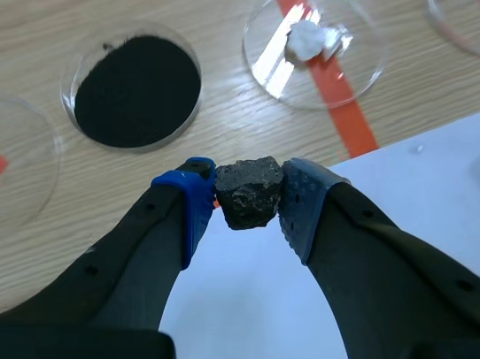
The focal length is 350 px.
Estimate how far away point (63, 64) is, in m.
0.236
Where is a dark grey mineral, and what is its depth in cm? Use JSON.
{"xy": [250, 191], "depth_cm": 12.7}
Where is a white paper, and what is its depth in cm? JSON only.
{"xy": [418, 190], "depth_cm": 21.0}
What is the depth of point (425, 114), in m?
0.222
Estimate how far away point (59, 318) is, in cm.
6.3
